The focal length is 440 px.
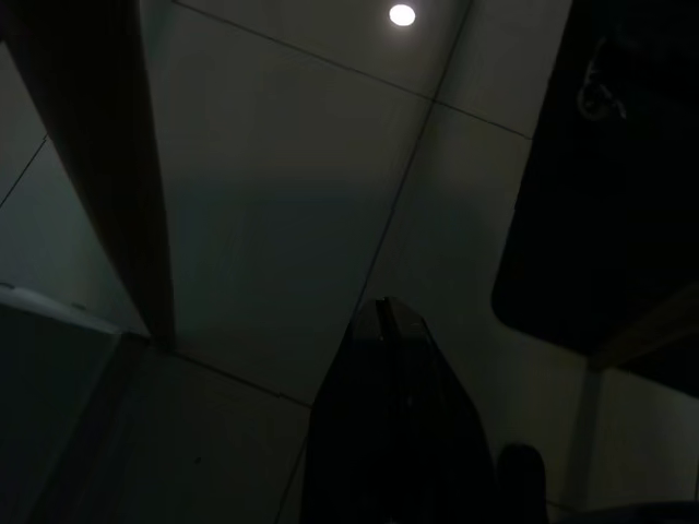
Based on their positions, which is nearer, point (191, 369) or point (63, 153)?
point (63, 153)

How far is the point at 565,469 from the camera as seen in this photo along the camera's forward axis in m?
0.673

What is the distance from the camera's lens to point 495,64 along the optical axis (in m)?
0.874

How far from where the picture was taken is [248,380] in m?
0.652

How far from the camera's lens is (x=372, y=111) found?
82.0cm

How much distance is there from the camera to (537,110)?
0.850 metres

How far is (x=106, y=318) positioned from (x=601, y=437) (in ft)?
2.592

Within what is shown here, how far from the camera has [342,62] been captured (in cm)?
84.7

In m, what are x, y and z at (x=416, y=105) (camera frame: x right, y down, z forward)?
(0.127, -0.302, 0.832)

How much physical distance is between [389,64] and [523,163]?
1.055 feet

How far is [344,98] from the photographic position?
823mm

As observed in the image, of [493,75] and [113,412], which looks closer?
[113,412]

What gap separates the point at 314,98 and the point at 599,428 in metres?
0.748

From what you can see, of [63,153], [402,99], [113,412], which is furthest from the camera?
[402,99]

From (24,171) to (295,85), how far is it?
1.586 ft

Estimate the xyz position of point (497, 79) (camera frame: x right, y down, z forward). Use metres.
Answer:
(0.293, -0.367, 0.864)

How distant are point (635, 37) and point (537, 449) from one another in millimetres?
730

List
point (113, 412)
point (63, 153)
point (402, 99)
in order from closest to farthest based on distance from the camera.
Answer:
point (63, 153)
point (113, 412)
point (402, 99)

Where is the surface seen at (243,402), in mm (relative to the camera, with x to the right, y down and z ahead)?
(-157, 203, 642)

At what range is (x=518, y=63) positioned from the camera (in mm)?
879

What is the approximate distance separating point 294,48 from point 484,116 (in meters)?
0.390

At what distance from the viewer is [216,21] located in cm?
84.2

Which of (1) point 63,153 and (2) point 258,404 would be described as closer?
(1) point 63,153
